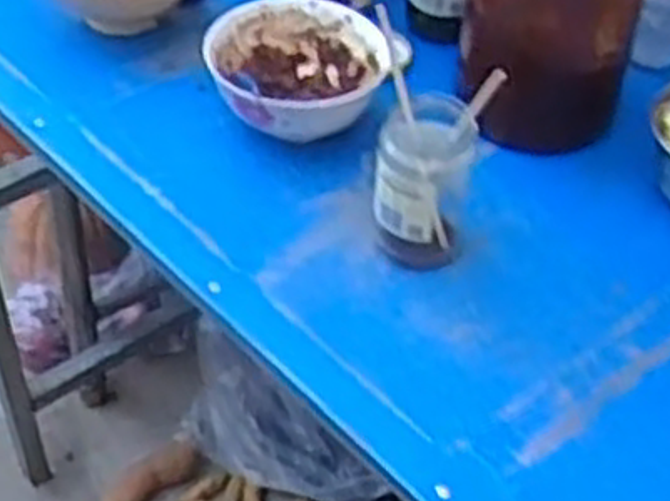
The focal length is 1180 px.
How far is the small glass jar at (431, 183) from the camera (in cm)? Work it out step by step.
Edge pixels: (436, 96), (404, 266)
Physical size: about 12.5 cm
Size in the image = sqrt((436 - 404)^2 + (266 - 96)^2) = 173 px
Depth = focal length * physical size / size in the image = 1180 * 12.5 / 173 = 85.3 cm
